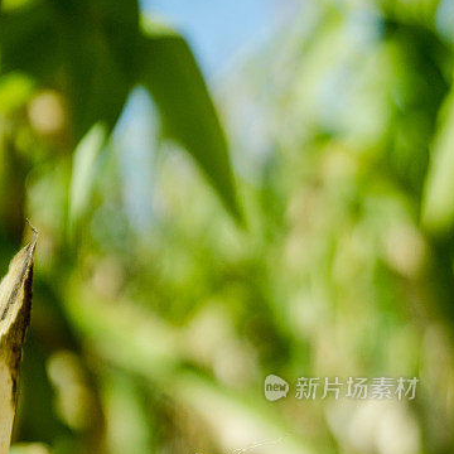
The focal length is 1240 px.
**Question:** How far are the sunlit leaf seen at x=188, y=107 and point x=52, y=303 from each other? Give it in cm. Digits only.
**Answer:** 19.9

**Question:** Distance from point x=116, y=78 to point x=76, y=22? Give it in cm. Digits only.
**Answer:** 4.1

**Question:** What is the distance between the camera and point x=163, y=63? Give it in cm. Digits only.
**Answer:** 77.9

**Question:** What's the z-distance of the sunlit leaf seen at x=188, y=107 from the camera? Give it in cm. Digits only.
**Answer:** 79.3

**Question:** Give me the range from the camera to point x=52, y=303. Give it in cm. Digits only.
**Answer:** 92.4

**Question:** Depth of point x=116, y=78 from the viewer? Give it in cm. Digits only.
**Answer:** 76.4

